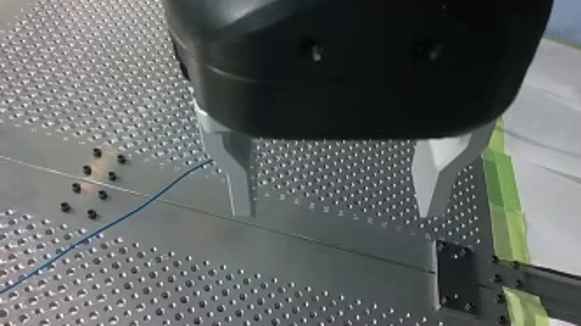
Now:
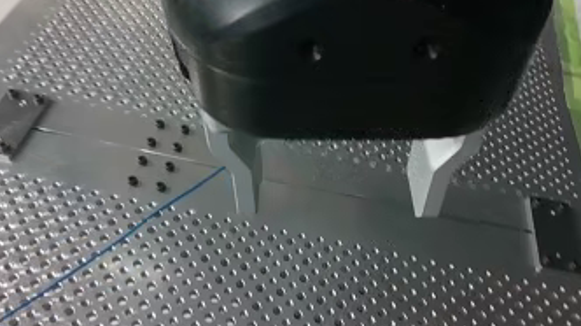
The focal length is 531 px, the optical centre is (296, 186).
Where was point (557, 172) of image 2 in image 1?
[464, 218]
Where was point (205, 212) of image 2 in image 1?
[133, 241]
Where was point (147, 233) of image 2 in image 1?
[74, 259]
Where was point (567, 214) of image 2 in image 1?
[469, 258]
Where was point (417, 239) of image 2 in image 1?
[331, 275]
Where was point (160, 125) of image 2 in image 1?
[97, 153]
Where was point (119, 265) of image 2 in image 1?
[44, 289]
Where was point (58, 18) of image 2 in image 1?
[7, 41]
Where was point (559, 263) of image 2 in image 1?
[456, 304]
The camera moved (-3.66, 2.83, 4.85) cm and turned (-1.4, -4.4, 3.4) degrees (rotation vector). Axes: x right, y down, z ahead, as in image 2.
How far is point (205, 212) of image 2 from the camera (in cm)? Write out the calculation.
Same point in image 1: (133, 241)
Lens distortion: small
With the camera's turn undone = (133, 241) rotated by (1.4, 4.4, -3.4) degrees = (180, 235)
Parallax in x = 180 - 205 = -25 px
Pixels from centre = 180 - 296 = -116 px
Depth = (focal length * move right - pixels from centre * move ahead) / parallax = (531 * (-3.66) - (-116) * 4.85) / (-25) = (-1943.46 - (-562.6)) / (-25) = -1380.86 / (-25) = 55.2 cm
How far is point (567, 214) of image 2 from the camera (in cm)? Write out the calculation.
Same point in image 1: (469, 258)
Lens distortion: small
With the camera's turn undone = (469, 258) rotated by (1.4, 4.4, -3.4) degrees = (519, 235)
Parallax in x = 519 - 567 = -48 px
Pixels from centre = 519 - 296 = 223 px
Depth = (focal length * move right - pixels from centre * move ahead) / parallax = (531 * (-3.66) - 223 * 4.85) / (-48) = (-1943.46 - 1081.55) / (-48) = -3025.01 / (-48) = 63.0 cm
